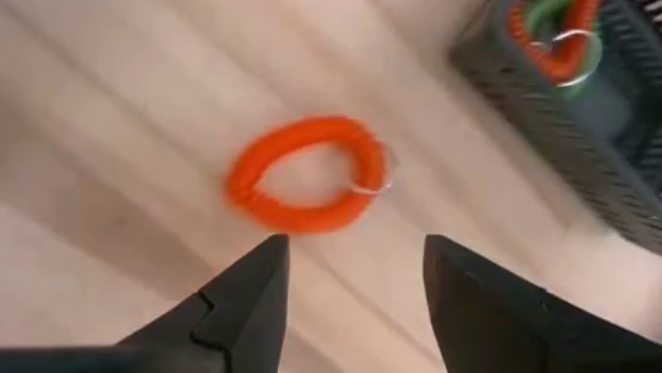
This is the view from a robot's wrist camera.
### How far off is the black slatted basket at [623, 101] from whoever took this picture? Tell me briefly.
22.1 centimeters or so.

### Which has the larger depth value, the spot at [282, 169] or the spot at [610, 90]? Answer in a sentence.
The more distant is the spot at [610, 90].

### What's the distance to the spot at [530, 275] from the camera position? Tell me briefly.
About 21.3 centimeters from the camera.

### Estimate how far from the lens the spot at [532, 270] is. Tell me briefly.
Somewhere near 21.3 centimeters.

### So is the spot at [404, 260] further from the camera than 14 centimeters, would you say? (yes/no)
yes

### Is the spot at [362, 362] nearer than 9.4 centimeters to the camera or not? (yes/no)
no

